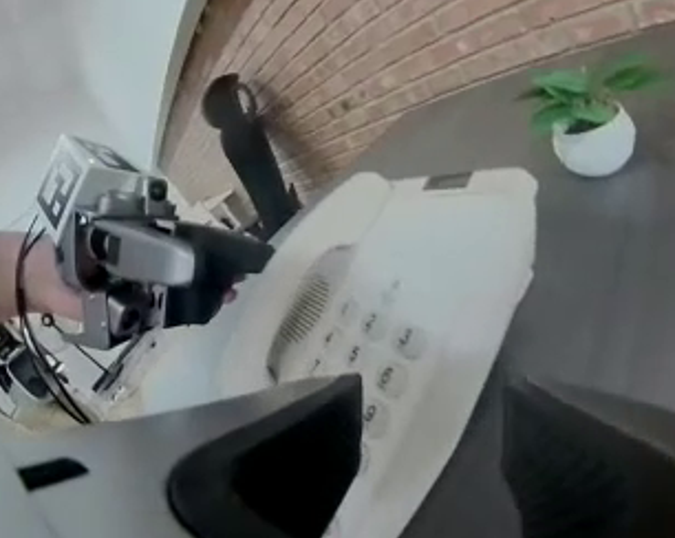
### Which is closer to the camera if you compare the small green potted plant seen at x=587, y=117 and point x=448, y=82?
It's the small green potted plant seen at x=587, y=117.

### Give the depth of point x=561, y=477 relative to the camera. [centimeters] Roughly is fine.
The depth is 6 cm.

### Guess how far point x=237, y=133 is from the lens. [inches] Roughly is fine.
42 in from the camera.

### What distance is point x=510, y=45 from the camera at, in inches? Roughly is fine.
It's roughly 19 in from the lens.

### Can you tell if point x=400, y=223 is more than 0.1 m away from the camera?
yep

